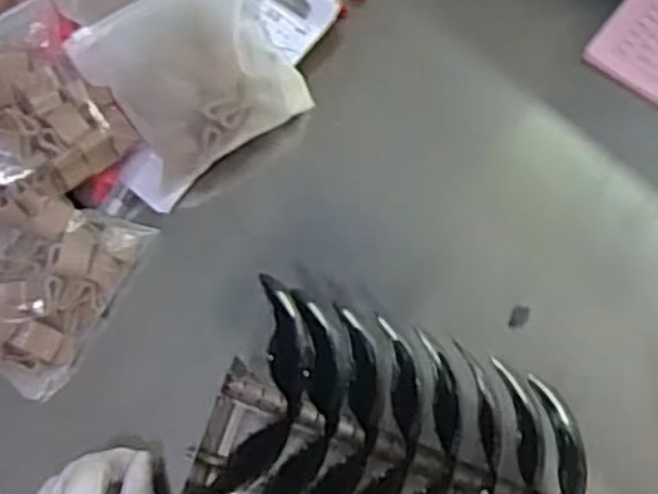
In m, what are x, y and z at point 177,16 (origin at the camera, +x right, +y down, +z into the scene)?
(-0.109, -0.166, 0.572)

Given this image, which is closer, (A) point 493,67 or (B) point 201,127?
(B) point 201,127

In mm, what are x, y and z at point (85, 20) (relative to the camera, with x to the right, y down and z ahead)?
(-183, -171, 601)

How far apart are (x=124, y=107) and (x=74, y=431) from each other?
0.23 m

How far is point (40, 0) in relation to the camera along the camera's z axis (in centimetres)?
60.2

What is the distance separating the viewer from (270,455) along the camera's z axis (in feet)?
1.60

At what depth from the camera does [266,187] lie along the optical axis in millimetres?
619

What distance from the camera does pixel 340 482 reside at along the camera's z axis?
486 millimetres

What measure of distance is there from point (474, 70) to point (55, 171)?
1.059ft

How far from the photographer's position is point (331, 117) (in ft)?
2.05

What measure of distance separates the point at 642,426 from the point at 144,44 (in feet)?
1.76

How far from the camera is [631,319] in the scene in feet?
2.39

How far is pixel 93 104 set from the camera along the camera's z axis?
568mm

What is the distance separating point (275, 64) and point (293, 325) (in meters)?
0.20

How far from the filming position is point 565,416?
1.549ft

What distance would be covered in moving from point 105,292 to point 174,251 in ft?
0.20

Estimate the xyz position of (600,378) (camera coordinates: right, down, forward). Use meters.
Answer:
(0.243, 0.114, 0.736)

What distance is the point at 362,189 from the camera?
0.62 metres

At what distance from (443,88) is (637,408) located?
1.121 feet
